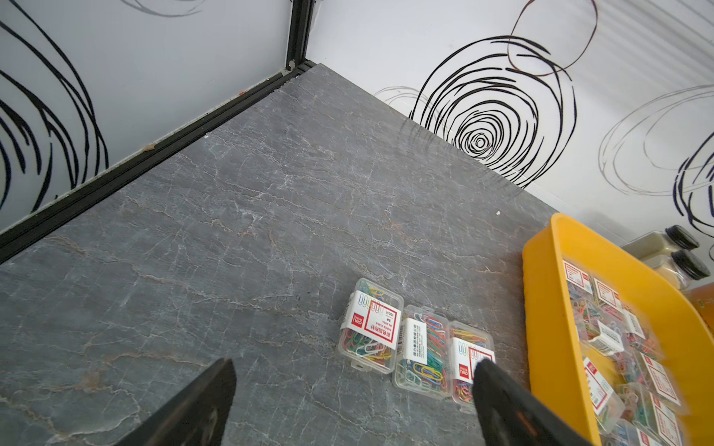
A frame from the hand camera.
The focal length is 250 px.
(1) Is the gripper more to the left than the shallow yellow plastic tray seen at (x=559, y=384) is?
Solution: yes
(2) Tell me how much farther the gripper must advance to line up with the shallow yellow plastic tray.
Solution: It's 8.4 cm.
